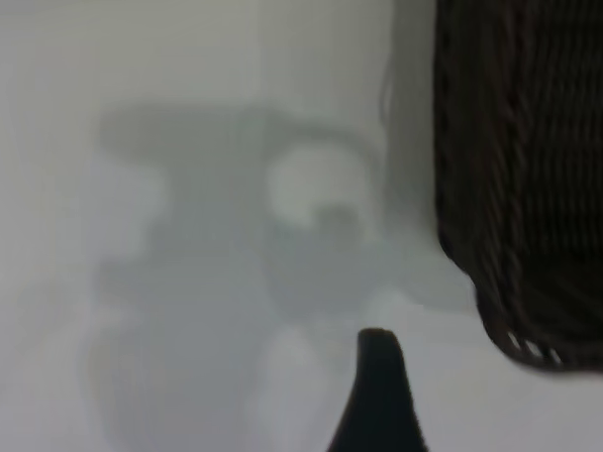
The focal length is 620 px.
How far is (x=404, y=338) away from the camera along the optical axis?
13.65 inches

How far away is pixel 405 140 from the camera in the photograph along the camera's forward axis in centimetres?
33.6

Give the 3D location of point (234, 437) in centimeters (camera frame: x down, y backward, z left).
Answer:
(11.6, -33.9, 3.6)

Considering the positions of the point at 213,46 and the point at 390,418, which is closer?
the point at 390,418

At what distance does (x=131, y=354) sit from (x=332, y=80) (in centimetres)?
18.0

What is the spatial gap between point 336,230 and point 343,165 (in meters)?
0.035

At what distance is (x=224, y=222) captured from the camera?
329 millimetres

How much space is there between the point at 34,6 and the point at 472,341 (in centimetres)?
29.0

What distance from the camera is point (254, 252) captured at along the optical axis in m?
0.332

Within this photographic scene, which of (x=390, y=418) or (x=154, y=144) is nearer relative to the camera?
(x=390, y=418)

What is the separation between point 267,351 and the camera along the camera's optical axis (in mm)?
337

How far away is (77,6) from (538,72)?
236 millimetres

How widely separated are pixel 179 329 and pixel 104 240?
2.40 inches

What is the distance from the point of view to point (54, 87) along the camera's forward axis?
1.026ft

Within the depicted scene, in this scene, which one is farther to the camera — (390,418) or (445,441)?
(445,441)

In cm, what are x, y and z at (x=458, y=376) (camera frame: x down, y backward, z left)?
(8.6, -35.2, -8.9)

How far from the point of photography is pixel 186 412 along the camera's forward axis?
0.335m

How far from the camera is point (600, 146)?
332 mm

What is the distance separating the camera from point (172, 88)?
32.0cm

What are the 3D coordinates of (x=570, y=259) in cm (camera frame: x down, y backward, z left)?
(1.8, -33.0, -14.2)

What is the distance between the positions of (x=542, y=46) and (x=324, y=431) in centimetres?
23.7
